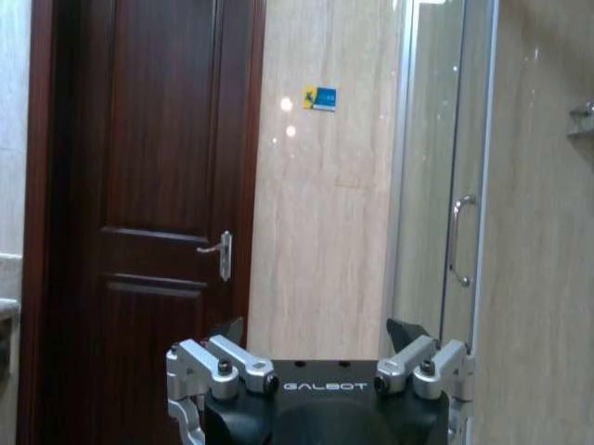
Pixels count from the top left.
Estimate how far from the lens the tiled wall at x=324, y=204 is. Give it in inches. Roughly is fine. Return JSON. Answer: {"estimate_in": 44}
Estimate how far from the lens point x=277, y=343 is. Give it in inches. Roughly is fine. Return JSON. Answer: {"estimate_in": 44}
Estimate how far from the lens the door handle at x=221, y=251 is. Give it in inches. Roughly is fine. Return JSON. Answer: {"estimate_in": 46}
